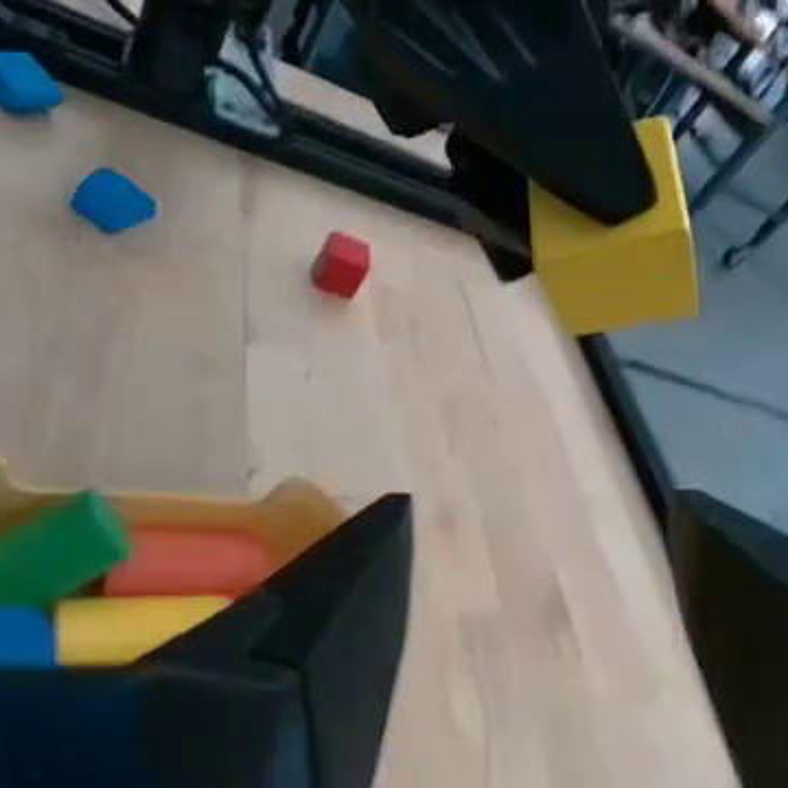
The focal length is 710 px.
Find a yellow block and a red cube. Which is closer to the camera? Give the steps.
Yellow block: pixel (616, 272), depth ≈ 13.9 cm
Red cube: pixel (342, 261), depth ≈ 47.6 cm
Compare the depths: 13.9 < 47.6
Answer: yellow block
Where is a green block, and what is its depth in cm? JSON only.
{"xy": [60, 550], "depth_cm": 23.9}
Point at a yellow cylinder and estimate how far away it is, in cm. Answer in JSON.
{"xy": [114, 631], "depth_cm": 24.7}
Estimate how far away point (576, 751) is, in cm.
35.6
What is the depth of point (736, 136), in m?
3.550
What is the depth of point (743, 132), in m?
3.486
